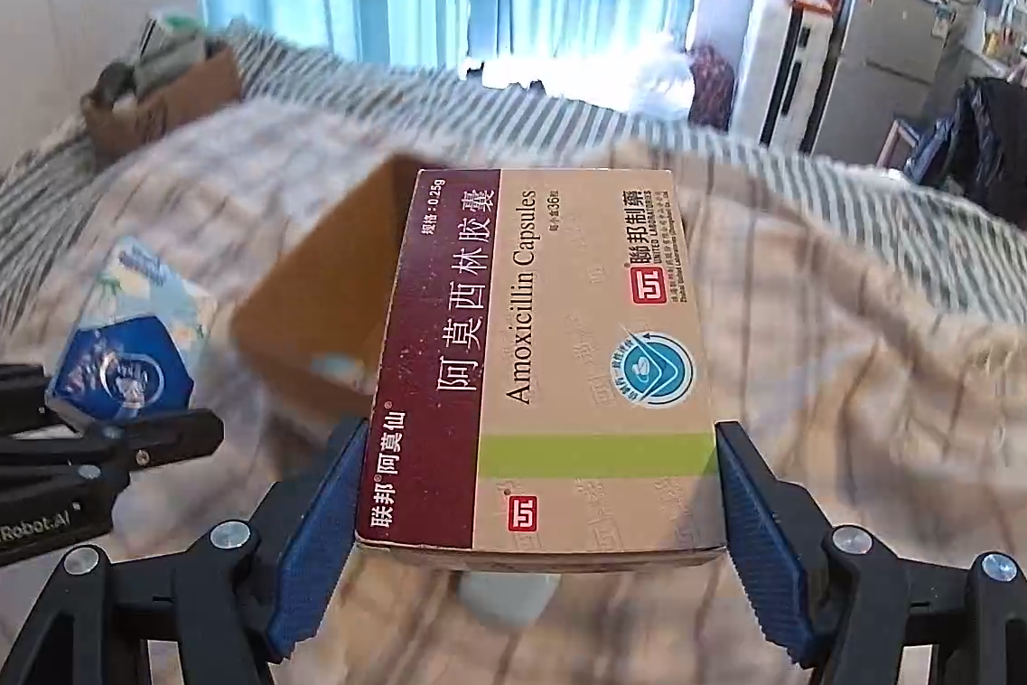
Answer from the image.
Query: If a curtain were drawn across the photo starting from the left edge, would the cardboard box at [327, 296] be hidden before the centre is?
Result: yes
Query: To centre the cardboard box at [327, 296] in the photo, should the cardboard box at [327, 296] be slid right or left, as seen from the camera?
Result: right
